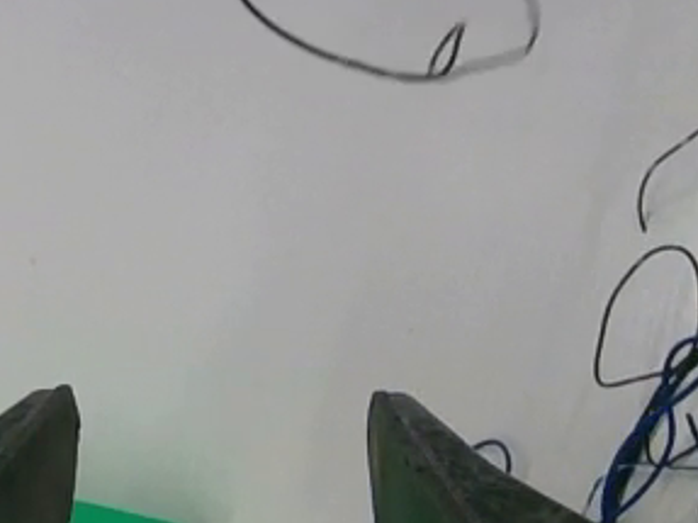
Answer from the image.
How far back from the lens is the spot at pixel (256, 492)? roughly 376 mm
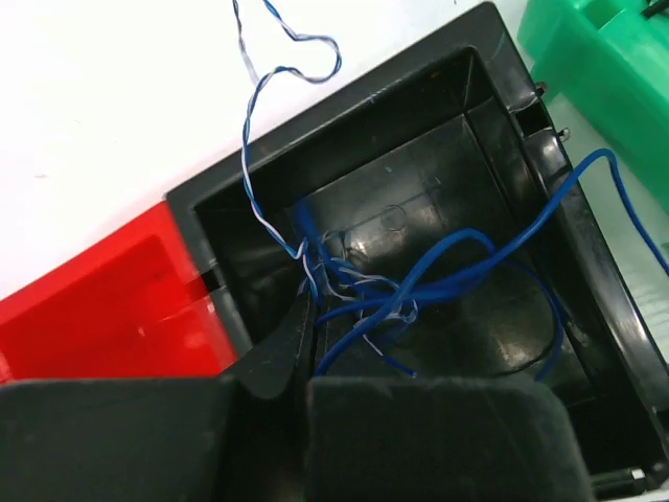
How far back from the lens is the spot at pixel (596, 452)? roughly 157 mm
